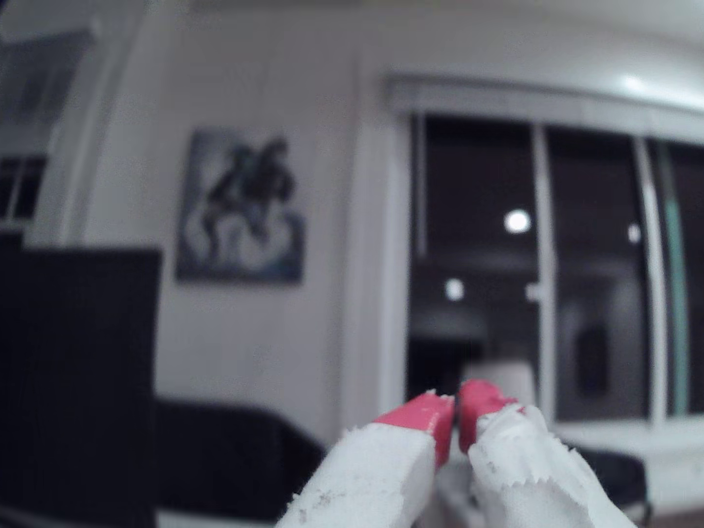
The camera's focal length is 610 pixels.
**dist pixel x=435, y=302 to pixel x=557, y=313? (in millimeters)**
approx. 138 mm

**From the camera's viewpoint, is pixel x=435, y=302 closer in than pixel x=64, y=301? Answer yes or no.**
no

**Tell me how far it is between pixel x=309, y=326 and pixel x=290, y=214. (in millimeters)**
approx. 119 mm

